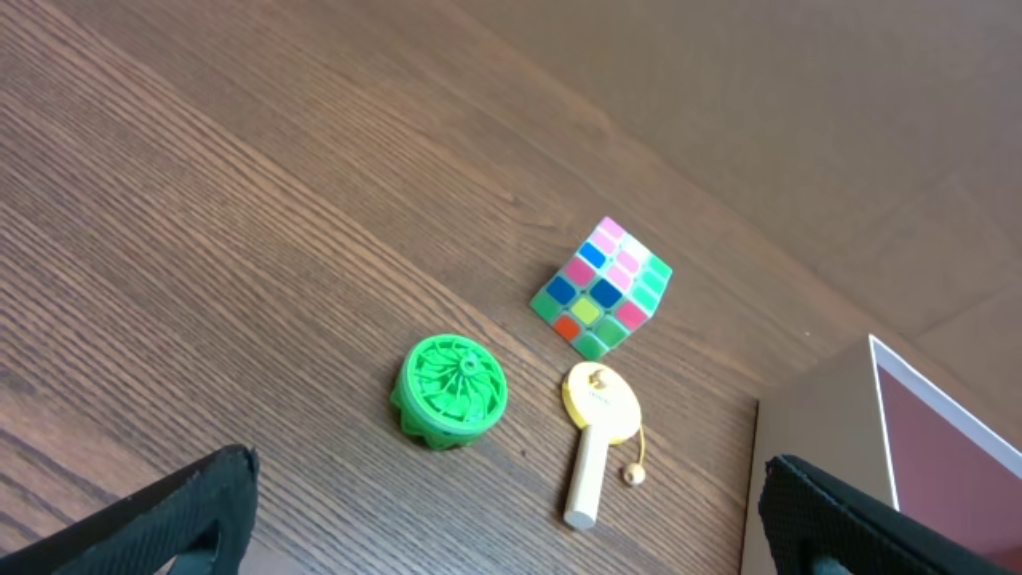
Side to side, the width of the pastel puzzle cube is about 0.074m.
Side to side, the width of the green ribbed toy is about 0.049m.
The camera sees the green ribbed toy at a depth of 0.235m.
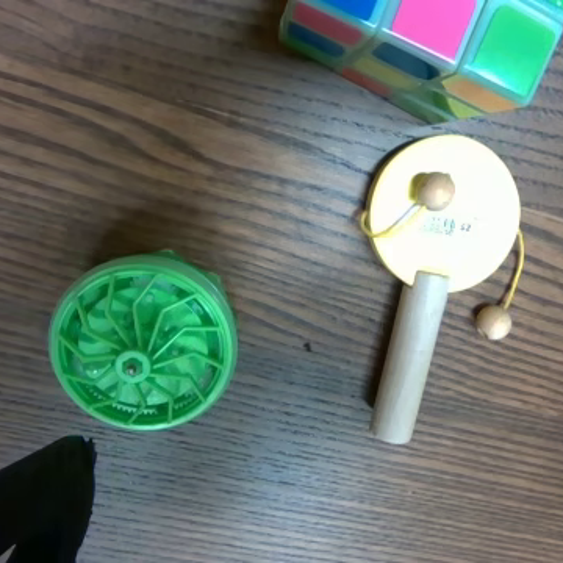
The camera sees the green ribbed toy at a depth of 0.140m.
